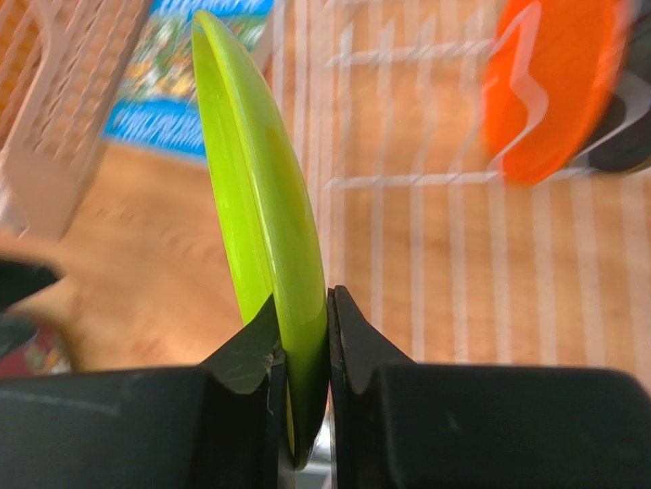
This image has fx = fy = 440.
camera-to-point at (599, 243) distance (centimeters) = 34
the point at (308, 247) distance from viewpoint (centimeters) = 10
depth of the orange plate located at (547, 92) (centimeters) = 27
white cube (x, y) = not found
